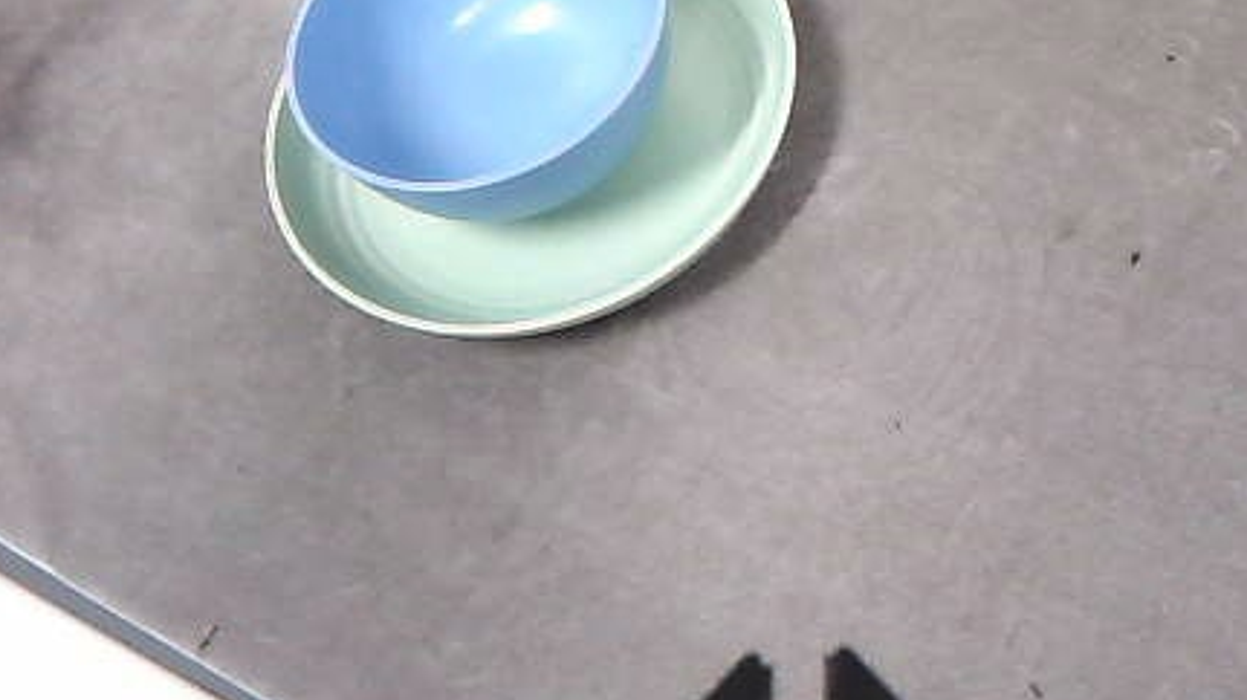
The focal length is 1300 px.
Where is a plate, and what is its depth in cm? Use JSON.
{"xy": [574, 264], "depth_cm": 45.3}
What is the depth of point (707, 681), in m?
0.394
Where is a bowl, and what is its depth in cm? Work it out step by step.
Pixel: (475, 47)
Edge pixels: (290, 47), (664, 47)
Span in the image = 664 - 290 = 374 px
True span ≈ 13.4 cm
Depth = focal length · true span / span in the image = 1300 · 13.4 / 374 = 46.6 cm
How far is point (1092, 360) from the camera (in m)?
0.418
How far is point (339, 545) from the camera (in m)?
0.435
